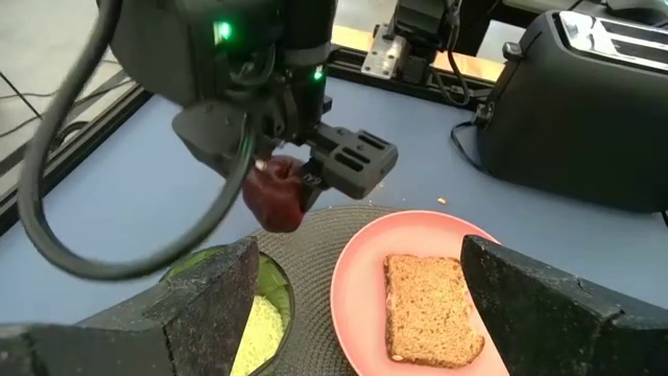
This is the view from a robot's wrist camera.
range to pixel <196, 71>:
14 centimetres
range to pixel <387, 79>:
55 centimetres
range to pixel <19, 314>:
30 centimetres
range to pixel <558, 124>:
37 centimetres
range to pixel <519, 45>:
39 centimetres
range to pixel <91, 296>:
31 centimetres
